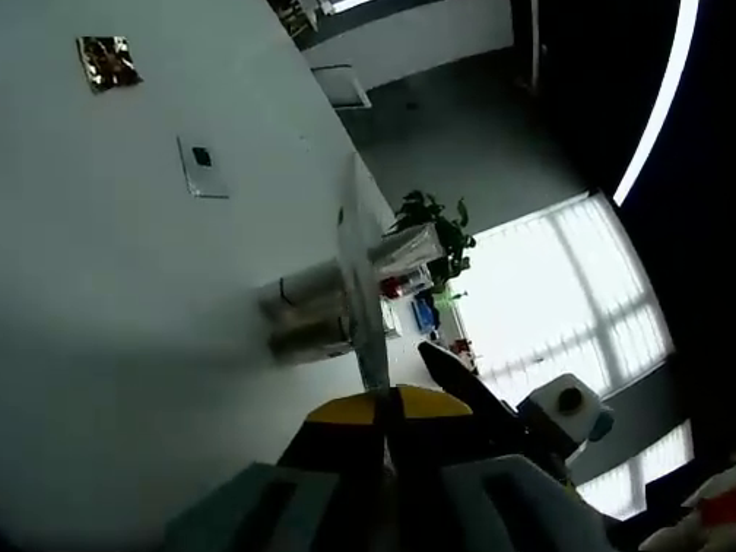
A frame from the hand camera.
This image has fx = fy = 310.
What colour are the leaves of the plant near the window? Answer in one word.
Green
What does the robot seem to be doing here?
handling an object at a table
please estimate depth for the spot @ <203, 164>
0.27 metres
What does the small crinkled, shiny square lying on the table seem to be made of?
It looks like it is made of shiny foil or metallic plastic film.
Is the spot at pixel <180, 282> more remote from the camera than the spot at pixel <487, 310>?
nope
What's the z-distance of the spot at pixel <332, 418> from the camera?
0.09 metres
